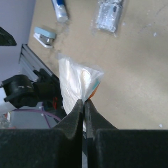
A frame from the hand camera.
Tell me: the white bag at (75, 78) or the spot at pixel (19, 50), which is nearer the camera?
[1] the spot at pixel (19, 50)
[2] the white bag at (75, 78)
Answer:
[2] the white bag at (75, 78)
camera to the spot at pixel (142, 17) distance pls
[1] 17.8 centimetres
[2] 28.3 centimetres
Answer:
[2] 28.3 centimetres
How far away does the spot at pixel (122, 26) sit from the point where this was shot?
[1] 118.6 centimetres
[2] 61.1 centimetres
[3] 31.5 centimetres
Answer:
[3] 31.5 centimetres
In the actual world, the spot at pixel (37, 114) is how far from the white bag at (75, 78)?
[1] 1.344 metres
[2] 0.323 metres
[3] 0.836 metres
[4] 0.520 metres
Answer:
[4] 0.520 metres
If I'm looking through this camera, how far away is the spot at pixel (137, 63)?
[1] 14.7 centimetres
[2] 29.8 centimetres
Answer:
[2] 29.8 centimetres
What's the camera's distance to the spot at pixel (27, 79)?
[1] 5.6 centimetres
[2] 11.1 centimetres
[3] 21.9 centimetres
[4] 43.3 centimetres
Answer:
[4] 43.3 centimetres
